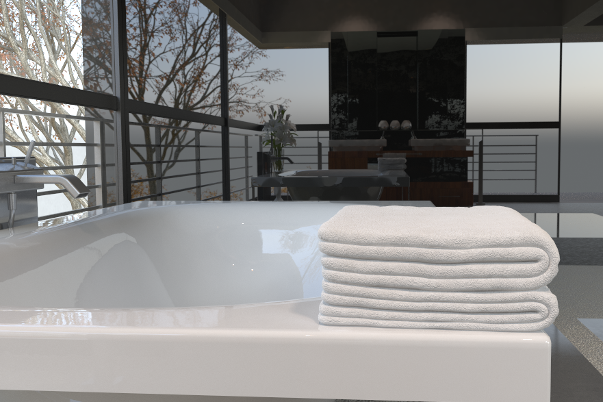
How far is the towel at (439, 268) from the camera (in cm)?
91.6
